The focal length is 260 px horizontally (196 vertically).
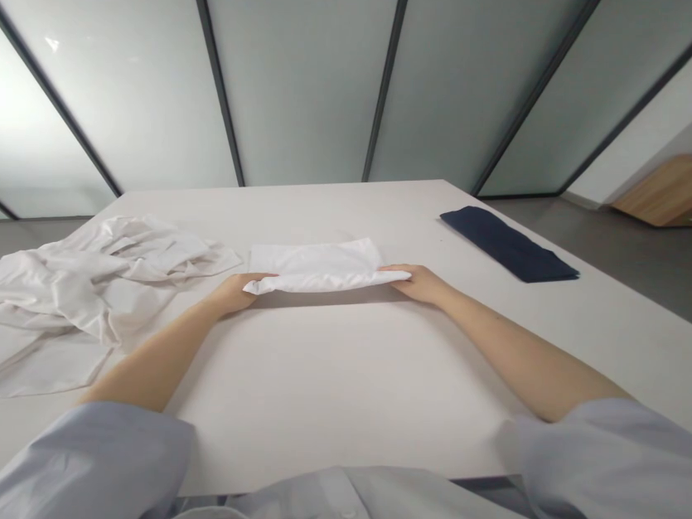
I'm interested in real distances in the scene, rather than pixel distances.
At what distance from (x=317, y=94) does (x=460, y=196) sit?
4.627ft

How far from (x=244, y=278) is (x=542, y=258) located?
0.629 meters

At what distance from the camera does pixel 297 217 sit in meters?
0.748

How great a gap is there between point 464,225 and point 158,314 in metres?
0.751

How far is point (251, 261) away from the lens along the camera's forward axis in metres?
0.531

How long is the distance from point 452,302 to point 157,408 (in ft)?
1.440

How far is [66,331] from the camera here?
33.8 centimetres

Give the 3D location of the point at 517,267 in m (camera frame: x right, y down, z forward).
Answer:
(0.348, 0.025, 0.621)

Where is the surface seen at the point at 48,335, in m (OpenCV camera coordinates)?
(-0.471, 0.162, 0.324)

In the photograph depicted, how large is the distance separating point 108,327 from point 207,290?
0.172 m

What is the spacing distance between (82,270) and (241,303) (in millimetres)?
277

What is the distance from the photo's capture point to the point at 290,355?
358 mm

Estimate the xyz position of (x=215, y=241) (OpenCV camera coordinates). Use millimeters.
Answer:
(-308, -57, 562)

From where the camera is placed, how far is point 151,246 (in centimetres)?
47.8

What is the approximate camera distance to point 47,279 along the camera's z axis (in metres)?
0.331

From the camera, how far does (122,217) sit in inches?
19.61

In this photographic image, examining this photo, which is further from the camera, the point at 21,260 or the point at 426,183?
the point at 426,183

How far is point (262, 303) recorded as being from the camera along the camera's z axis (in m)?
0.438

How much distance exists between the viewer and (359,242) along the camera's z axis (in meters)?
0.596
